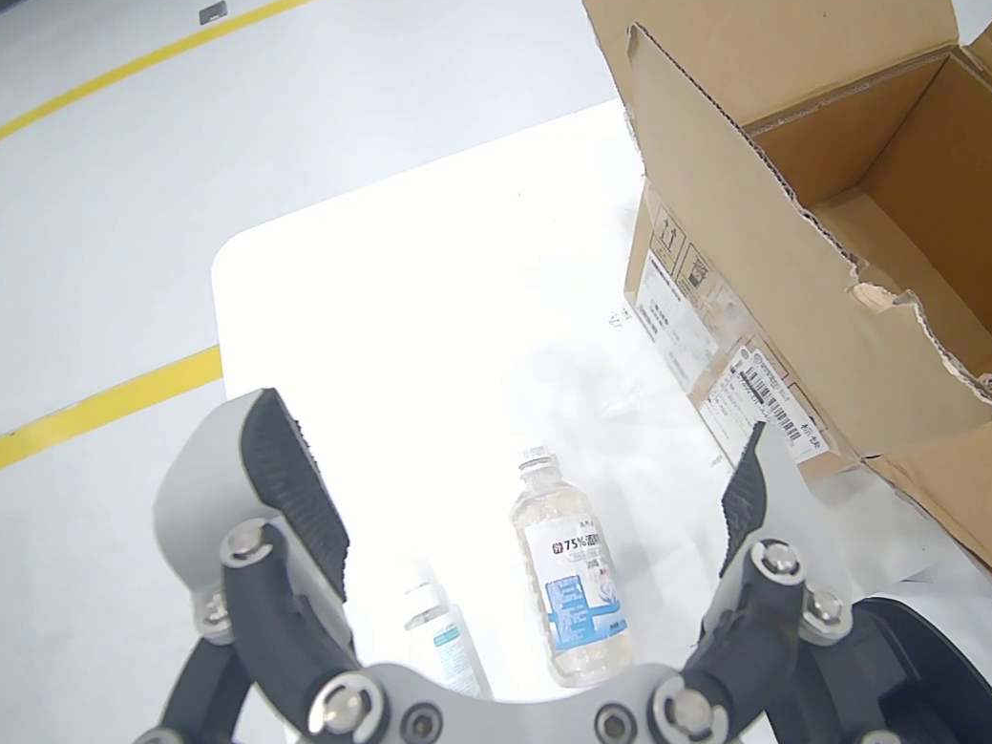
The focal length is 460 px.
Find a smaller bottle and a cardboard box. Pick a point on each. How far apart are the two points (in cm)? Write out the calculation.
Smaller bottle: at (440, 653), depth: about 34.8 cm
Cardboard box: at (924, 223), depth: about 43.4 cm
Gap in the image plane: about 60.0 cm
Depth gap = 43.4 - 34.8 = 8.6 cm
Total distance = sqrt(gap in the image plane^2 + depth gap^2) = sqrt(60.0^2 + 8.6^2) = 60.6 cm
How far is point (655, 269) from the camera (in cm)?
35.0
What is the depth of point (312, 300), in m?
0.50
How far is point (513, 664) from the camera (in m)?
0.37
